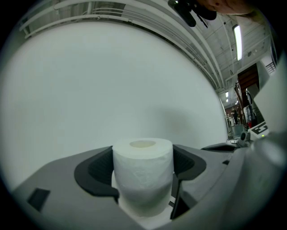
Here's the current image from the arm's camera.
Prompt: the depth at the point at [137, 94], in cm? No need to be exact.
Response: Its depth is about 21 cm.

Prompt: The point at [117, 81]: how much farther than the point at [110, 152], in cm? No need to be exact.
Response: Roughly 12 cm farther from the camera.

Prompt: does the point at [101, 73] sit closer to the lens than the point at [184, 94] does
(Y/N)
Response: Y

